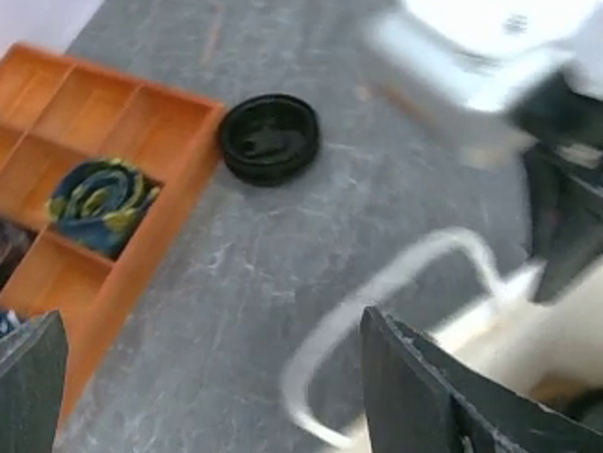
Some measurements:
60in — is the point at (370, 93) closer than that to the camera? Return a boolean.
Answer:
True
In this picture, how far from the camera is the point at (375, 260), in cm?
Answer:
59.9cm, roughly.
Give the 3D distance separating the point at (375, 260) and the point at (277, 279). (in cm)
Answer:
It's about 8.2cm.
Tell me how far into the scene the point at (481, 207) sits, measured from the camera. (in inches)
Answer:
23.9in from the camera.
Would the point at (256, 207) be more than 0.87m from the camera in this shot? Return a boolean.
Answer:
False
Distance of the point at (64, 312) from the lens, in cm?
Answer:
62.2cm or so.
